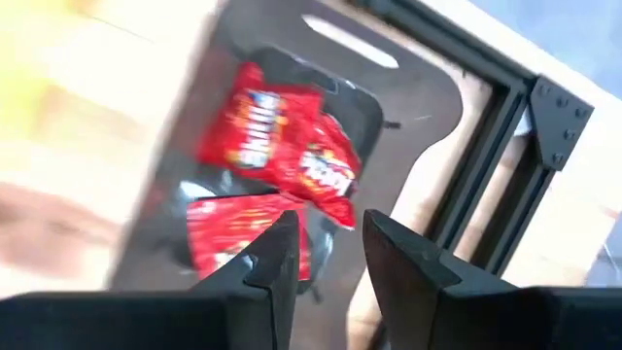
- remaining end effector advance to the red candy packet at (x=229, y=220) (cm): 11.0
- fingertip-to-red candy packet at (x=229, y=220) lateral offset (cm; use signs: + is right): -6.8
